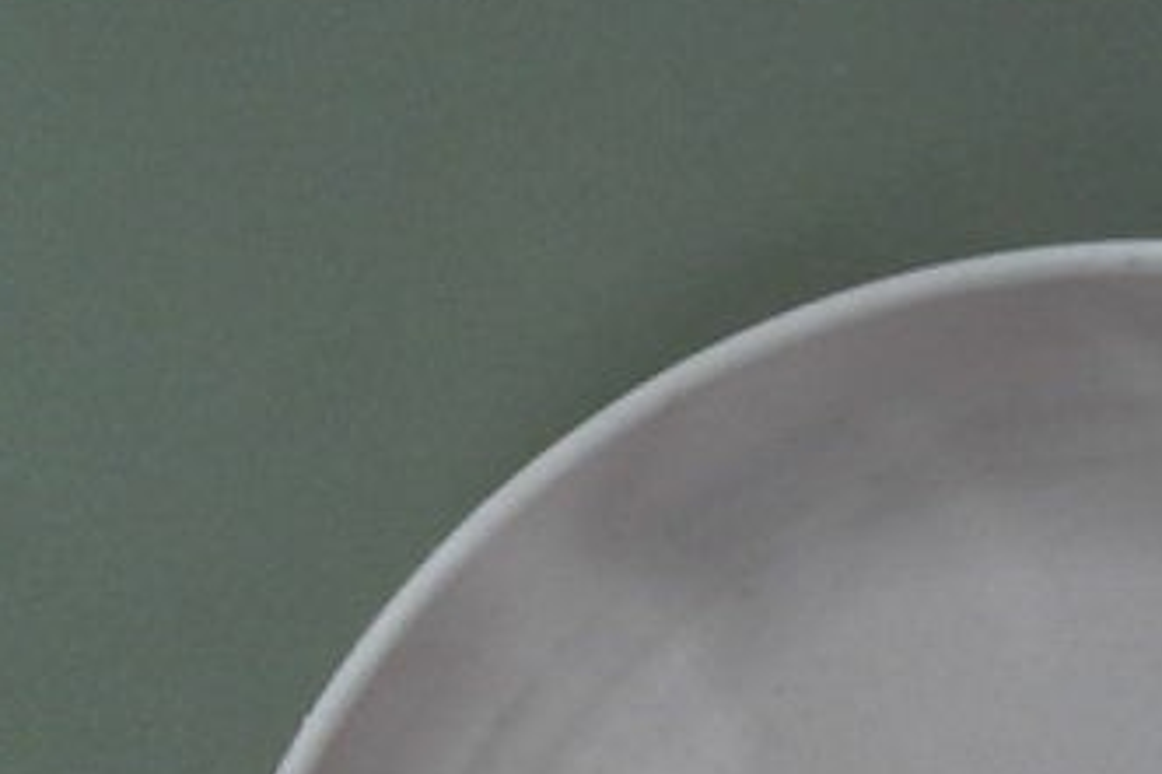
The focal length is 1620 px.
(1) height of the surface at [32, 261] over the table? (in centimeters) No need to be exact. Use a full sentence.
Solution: Relative to the table, the height of the surface at [32, 261] is 0 centimetres.
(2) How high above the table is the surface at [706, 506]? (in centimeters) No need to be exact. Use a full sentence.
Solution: Measured up from the table, the surface at [706, 506] is at 2 centimetres.
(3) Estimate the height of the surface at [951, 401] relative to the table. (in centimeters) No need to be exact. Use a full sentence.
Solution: Measured up from the table, the surface at [951, 401] is at 2 centimetres.
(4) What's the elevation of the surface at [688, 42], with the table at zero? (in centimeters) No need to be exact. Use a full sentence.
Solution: The surface at [688, 42] is 0 centimetres above the table.
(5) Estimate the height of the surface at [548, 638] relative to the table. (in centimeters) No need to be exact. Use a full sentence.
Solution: Relative to the table, the height of the surface at [548, 638] is 2 centimetres.
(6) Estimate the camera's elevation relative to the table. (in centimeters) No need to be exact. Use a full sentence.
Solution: The camera is 19 centimetres above the table.
